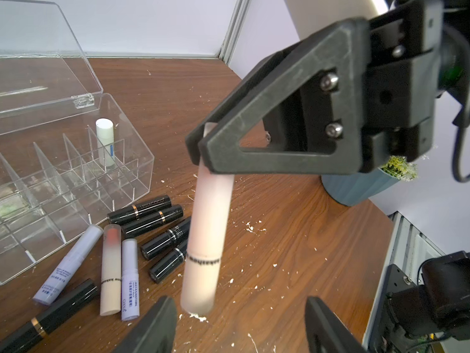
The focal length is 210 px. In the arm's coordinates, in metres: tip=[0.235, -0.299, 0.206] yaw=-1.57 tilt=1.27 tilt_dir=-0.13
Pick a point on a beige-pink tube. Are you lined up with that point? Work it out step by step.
Beige-pink tube: at (207, 236)
Where the gripper would land, going straight down: below the image
Error right in the image: about -0.019 m
Error up in the image: about 0.021 m
Image right, in the arm's axes = (cos(yaw), sin(yaw)) = (cos(-1.57), sin(-1.57)) = (0.001, -1.000)
Image up, in the arm's axes = (-sin(yaw), cos(yaw)) = (1.000, 0.001)
Move = error right * image right + error up * image up = -0.019 * (0.001, -1.000) + 0.021 * (1.000, 0.001) = (0.021, 0.019) m
New position = tip + move = (0.235, -0.299) + (0.021, 0.019) = (0.256, -0.280) m
Length of the move = sqrt(0.021^2 + 0.019^2) = 0.028 m
Lined up (within 0.02 m)? 0.028 >= 0.02, so no
